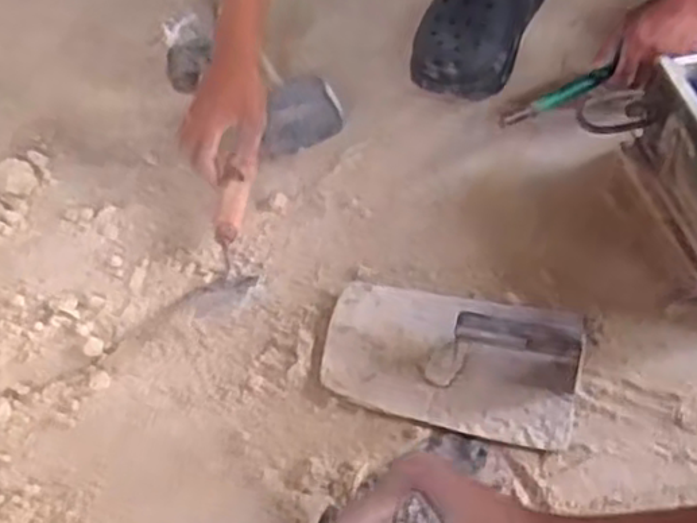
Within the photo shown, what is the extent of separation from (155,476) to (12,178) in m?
0.405

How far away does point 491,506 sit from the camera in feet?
1.231

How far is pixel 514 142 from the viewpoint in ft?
3.177

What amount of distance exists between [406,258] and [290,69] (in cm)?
31.6

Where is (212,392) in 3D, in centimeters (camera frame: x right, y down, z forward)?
(-12.2, 11.8, 80.4)

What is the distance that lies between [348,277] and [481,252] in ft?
0.440

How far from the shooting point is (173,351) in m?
0.841

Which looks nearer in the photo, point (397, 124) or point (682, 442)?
point (682, 442)

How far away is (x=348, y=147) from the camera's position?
100.0 cm

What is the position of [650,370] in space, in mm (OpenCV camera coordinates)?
(268, 96, 788)

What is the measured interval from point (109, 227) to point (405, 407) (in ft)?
1.275

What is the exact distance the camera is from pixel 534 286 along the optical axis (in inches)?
32.65

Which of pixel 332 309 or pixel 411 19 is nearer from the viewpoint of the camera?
pixel 332 309

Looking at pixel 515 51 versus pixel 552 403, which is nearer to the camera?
pixel 552 403

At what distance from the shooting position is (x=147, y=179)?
996 mm

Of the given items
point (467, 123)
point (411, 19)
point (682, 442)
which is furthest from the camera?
point (411, 19)

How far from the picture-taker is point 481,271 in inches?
33.97

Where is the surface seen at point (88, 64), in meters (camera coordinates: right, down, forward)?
(-0.335, -0.254, 1.155)

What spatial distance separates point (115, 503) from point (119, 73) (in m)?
0.603

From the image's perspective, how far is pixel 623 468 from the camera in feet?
2.397

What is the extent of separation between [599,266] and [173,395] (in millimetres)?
415

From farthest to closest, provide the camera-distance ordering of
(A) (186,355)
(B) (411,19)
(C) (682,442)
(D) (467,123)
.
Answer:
(B) (411,19), (D) (467,123), (A) (186,355), (C) (682,442)

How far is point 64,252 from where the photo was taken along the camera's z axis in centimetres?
92.9
